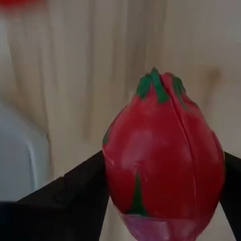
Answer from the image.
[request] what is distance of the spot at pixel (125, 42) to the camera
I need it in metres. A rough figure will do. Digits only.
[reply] 0.15
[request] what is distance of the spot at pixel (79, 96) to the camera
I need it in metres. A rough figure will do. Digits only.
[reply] 0.18
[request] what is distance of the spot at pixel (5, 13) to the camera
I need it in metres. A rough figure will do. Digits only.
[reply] 0.16
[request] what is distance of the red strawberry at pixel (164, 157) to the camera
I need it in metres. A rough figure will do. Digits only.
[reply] 0.07
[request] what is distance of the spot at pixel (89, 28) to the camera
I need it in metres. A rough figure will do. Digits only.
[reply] 0.15
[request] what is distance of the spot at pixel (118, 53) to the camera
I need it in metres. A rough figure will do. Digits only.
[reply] 0.15
